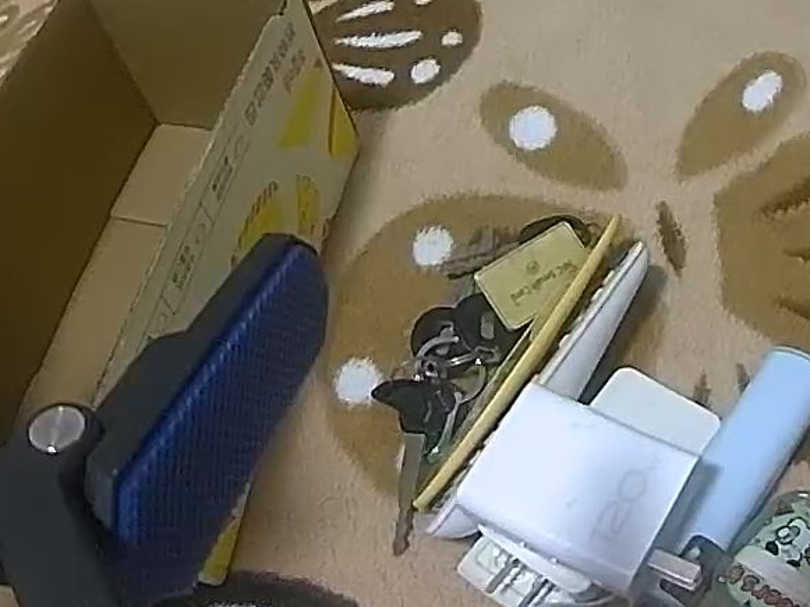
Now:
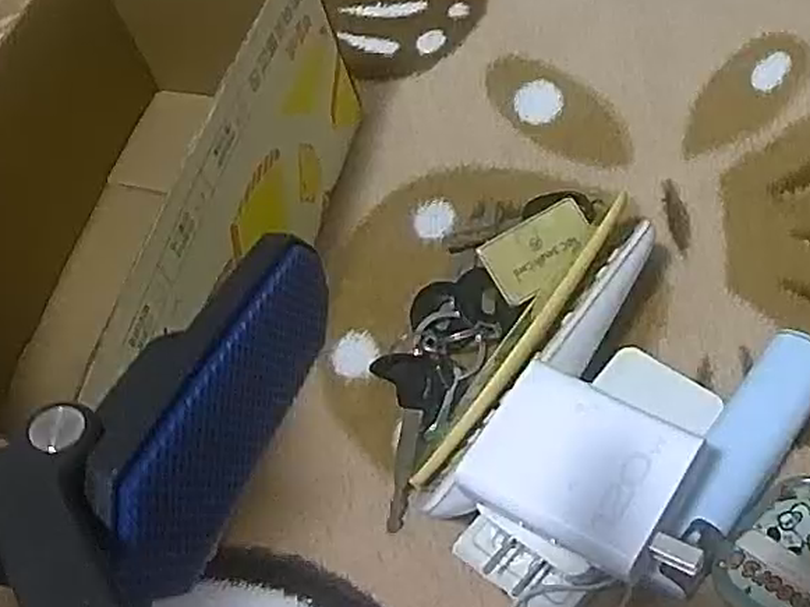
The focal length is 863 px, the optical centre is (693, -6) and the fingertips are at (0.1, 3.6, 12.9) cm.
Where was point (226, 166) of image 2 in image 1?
[225, 199]
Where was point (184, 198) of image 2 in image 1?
[185, 231]
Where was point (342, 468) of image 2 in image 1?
[346, 491]
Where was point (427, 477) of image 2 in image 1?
[430, 500]
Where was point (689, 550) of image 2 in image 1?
[687, 566]
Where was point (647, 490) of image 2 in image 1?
[644, 507]
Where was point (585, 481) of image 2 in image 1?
[584, 499]
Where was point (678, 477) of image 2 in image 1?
[674, 494]
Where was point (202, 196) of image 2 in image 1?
[202, 228]
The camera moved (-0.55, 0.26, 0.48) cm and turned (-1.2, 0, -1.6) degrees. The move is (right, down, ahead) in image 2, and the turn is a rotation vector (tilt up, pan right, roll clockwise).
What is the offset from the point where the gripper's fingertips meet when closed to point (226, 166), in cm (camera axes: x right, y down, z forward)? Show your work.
Match in image 1: (225, 199)
Lens distortion: too large to triangulate
Depth by eye ≈ 27.8 cm
Right of the camera ≈ -17.1 cm
Down from the camera ≈ 6.3 cm
Offset = (right, down, depth) − fingertips = (-17.1, 6.3, 27.8) − (0.1, 3.6, 12.9) = (-17.2, 2.7, 14.9) cm
Between the fingers? no
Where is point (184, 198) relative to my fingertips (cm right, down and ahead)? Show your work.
Match in image 1: (185, 231)
Lens distortion: too large to triangulate
Depth by eye ≈ 24.8 cm
Right of the camera ≈ -17.1 cm
Down from the camera ≈ 6.9 cm
Offset = (right, down, depth) − fingertips = (-17.1, 6.9, 24.8) − (0.1, 3.6, 12.9) = (-17.2, 3.3, 11.9) cm
Between the fingers? no
